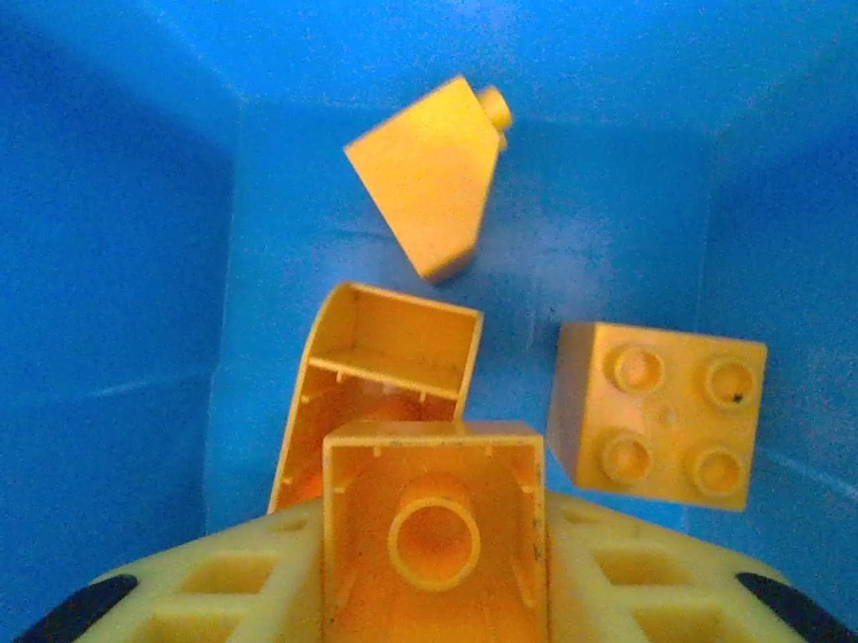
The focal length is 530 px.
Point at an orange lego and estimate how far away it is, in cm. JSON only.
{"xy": [653, 414], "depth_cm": 9.7}
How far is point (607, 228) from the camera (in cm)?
13.4
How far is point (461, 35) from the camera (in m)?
0.103
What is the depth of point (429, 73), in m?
0.118
